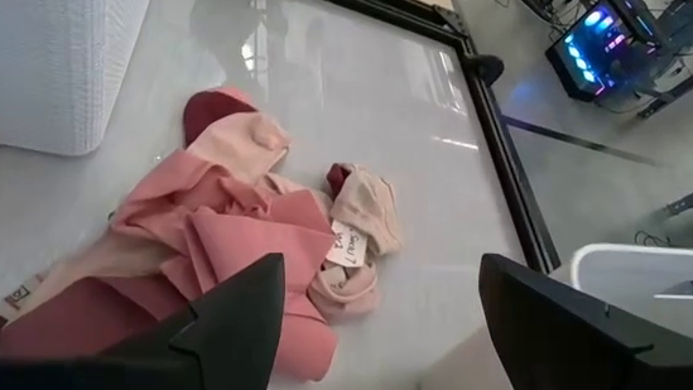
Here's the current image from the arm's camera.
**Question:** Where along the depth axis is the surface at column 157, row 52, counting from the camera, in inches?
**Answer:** 16.9 inches, roughly.

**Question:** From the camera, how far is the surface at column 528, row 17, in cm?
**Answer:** The surface at column 528, row 17 sits about 324.7 centimetres away.

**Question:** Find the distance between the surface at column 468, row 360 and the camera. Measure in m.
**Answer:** About 0.273 metres.

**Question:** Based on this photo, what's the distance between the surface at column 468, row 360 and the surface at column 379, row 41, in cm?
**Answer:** It comes to 48.8 centimetres.

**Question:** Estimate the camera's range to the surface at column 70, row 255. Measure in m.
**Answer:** I'd say 0.294 metres.

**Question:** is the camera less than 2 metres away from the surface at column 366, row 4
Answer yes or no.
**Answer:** Yes

